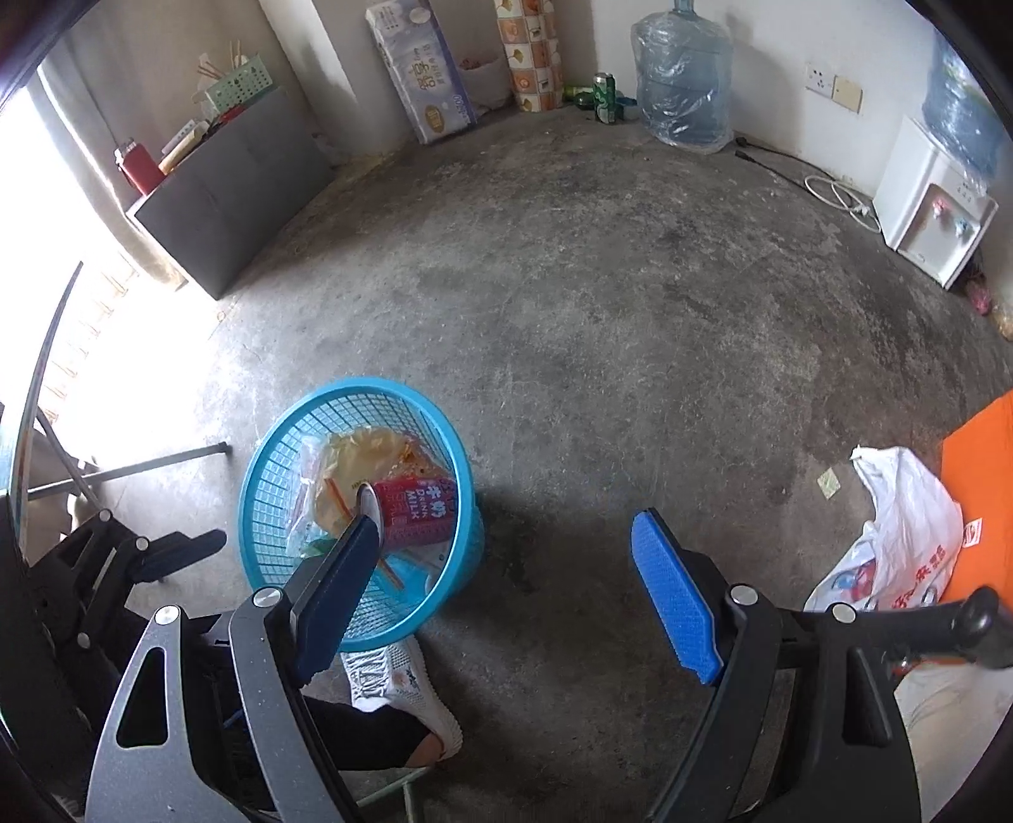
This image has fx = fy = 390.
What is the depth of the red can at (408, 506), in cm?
32.2
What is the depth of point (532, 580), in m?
0.433
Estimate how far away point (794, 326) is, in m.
0.494
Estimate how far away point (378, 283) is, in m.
0.694
